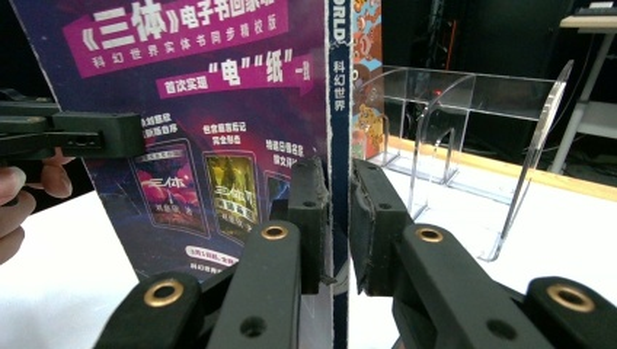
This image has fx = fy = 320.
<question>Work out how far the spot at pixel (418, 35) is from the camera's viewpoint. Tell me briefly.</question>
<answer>173.6 cm from the camera.</answer>
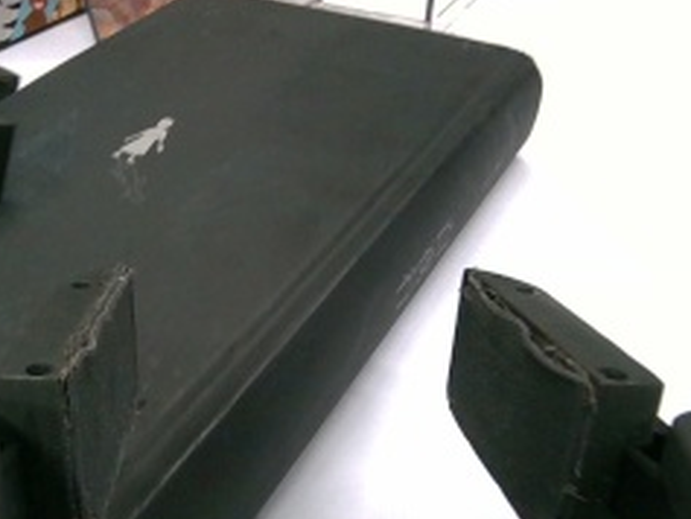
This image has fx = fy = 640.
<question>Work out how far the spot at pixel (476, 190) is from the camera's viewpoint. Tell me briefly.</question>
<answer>20.6 cm from the camera.</answer>
